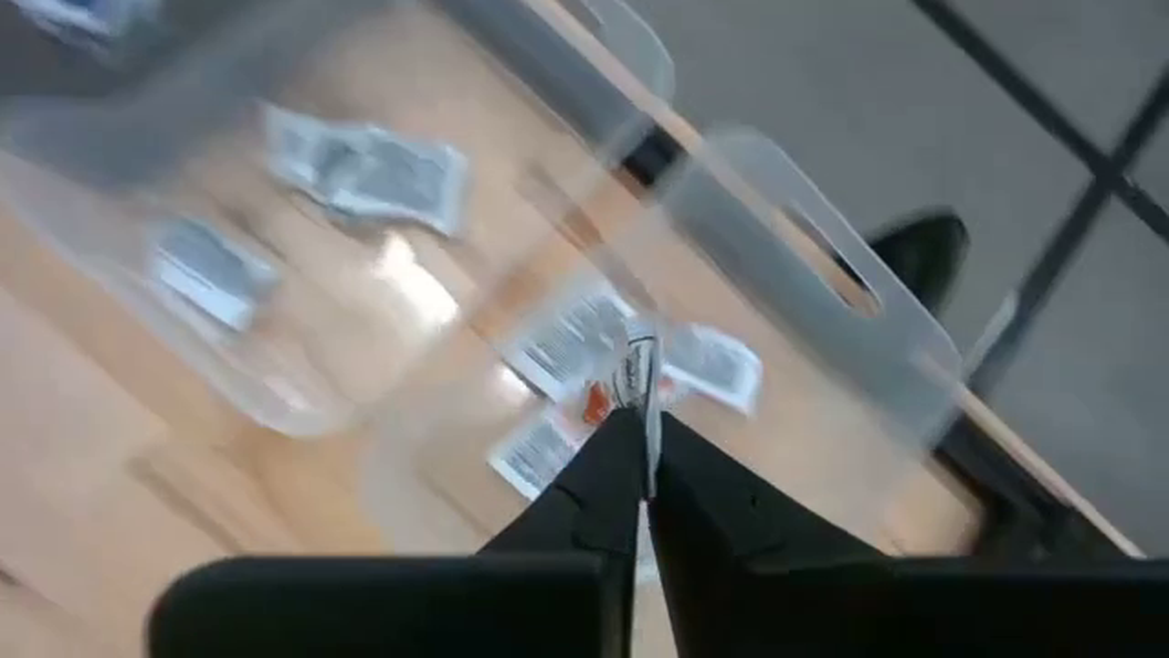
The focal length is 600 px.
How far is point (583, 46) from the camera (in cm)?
25.6
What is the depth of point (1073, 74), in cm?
149.5
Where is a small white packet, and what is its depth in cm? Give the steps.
Position in the image: (713, 362)
Edges: (667, 341), (759, 385)
Size in pixels = √((759 − 667)² + (385 − 341)²) = 102 px
True size ≈ 5.0 cm
Depth = focal length × true size / size in pixels = 600 × 5.0 / 102 = 29.4 cm
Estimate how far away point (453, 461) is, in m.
0.259
